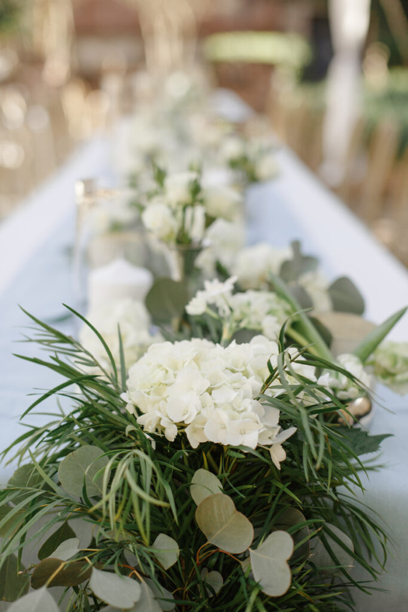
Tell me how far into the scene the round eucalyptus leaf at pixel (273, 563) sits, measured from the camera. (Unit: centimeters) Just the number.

62.8

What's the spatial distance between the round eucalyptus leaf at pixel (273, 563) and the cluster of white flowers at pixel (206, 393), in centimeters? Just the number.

13.5

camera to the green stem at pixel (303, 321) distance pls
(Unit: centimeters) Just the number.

85.9

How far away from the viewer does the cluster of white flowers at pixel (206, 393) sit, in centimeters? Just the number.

65.4

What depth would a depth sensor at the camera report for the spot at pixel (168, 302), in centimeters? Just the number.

92.1

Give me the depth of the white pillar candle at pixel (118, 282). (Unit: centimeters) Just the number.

105.2

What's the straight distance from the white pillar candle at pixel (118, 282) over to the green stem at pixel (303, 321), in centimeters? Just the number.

28.5

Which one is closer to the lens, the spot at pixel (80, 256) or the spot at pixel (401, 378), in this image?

spot at pixel (401, 378)

